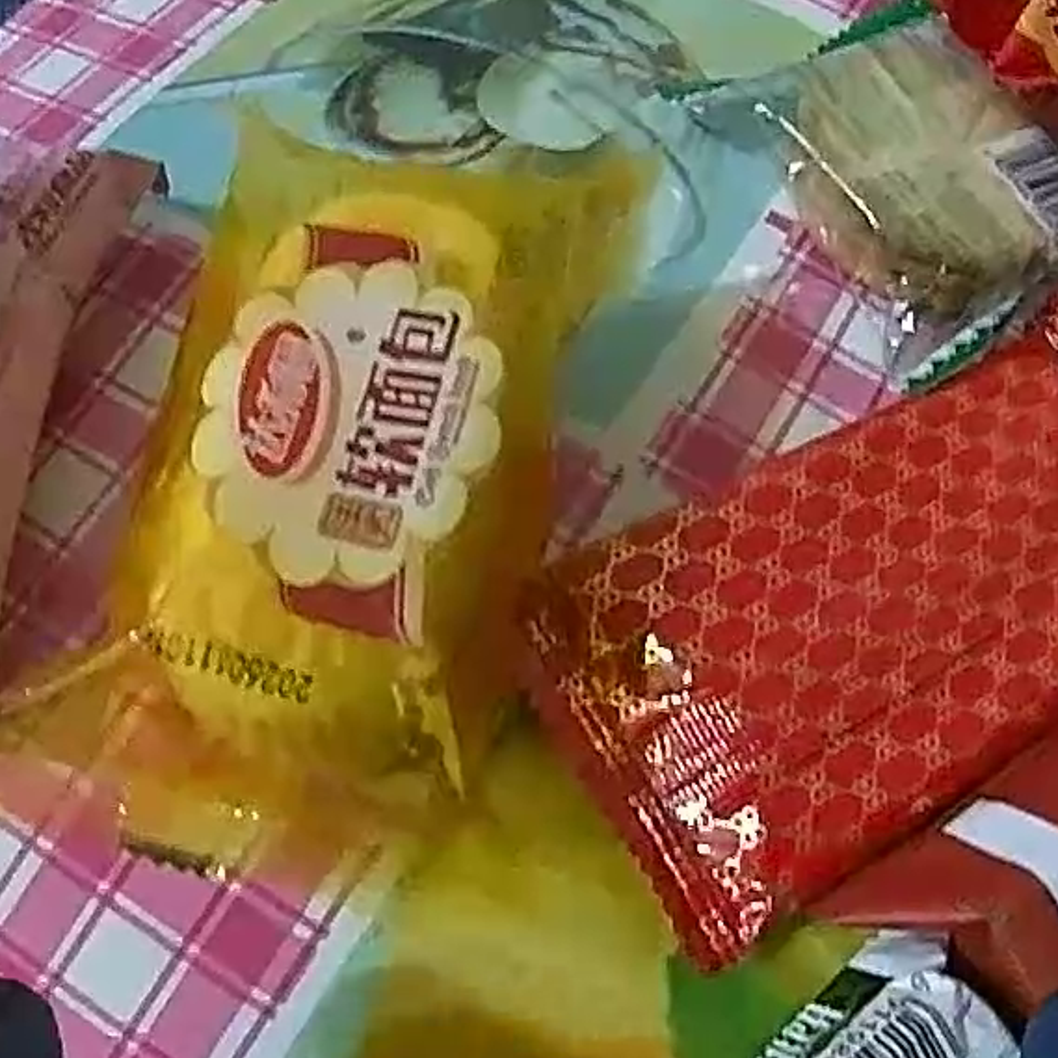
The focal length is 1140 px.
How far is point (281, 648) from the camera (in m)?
0.123
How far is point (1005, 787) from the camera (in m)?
0.149
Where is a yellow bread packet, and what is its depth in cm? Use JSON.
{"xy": [296, 674], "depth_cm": 12.2}
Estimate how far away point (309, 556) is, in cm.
12.3
